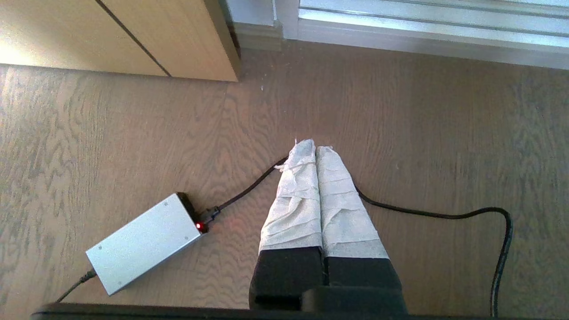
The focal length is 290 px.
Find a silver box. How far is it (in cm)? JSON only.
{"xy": [157, 234], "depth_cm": 58.3}
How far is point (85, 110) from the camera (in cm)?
67.7
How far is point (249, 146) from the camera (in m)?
0.661
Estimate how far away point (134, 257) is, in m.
0.576
